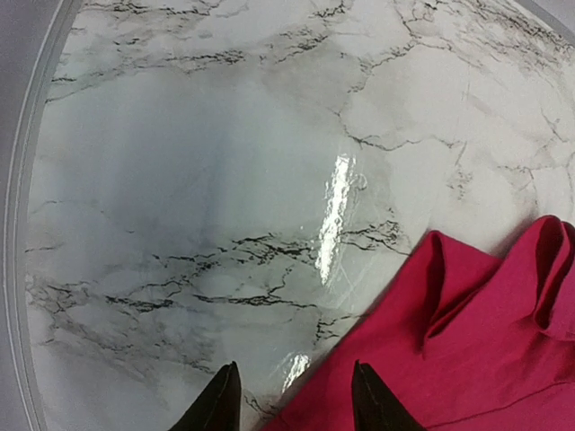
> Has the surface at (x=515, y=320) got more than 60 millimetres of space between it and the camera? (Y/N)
Y
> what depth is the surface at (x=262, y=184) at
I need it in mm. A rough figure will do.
Close to 112 millimetres.
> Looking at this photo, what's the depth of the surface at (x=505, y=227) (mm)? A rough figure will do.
Around 127 millimetres.
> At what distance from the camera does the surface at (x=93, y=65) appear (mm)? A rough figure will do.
100 millimetres, roughly.
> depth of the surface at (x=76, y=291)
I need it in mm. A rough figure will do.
Around 107 millimetres.
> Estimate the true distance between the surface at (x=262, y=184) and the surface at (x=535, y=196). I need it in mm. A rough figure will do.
They're about 145 millimetres apart.
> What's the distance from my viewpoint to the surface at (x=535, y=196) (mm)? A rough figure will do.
About 128 millimetres from the camera.
